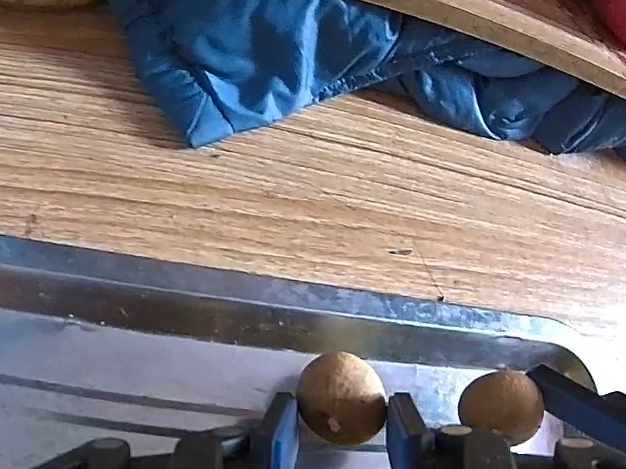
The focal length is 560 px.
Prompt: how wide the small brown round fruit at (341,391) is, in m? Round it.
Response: 0.03 meters

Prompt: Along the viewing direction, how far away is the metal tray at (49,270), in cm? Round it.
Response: 16 centimeters

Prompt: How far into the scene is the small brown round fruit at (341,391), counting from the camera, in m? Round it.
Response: 0.15 meters

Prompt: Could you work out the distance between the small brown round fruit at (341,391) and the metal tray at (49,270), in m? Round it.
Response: 0.10 meters

